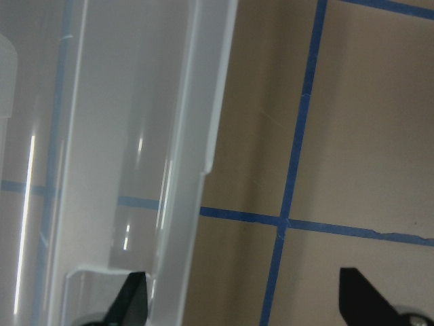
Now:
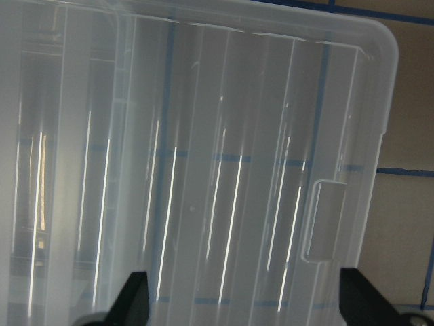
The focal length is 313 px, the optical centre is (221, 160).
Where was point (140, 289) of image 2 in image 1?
on the gripper
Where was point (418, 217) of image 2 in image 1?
out of view
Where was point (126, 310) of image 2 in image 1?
on the gripper
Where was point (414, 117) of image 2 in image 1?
out of view
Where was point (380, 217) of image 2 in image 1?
hidden
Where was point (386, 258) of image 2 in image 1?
out of view
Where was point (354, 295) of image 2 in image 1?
on the gripper
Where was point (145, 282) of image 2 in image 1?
on the gripper
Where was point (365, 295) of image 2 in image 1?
on the gripper
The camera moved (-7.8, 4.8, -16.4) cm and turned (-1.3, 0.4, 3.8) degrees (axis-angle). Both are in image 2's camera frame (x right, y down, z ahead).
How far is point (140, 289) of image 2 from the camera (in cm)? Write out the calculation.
Same point in image 1: it moves with the camera, so can't triangulate
Estimated depth ≈ 13.1 cm
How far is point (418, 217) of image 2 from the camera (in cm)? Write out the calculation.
Same point in image 1: out of view, so can't triangulate
Estimated depth ≈ 53.0 cm
